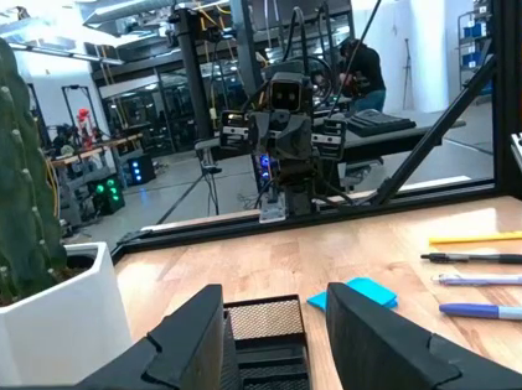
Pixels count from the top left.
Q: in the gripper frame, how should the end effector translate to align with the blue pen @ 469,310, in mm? 222 mm right / 157 mm down
